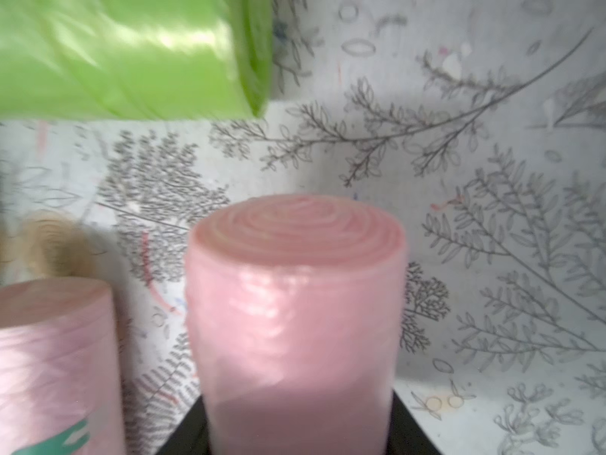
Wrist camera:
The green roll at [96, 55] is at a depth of 2.3 in.
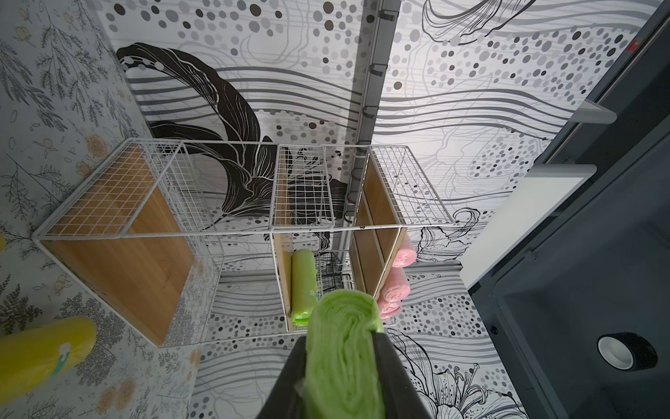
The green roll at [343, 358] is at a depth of 3.1 in.
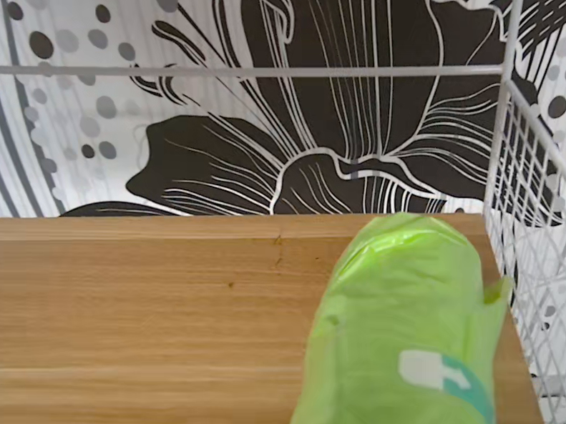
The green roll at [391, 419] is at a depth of 3.5 in.
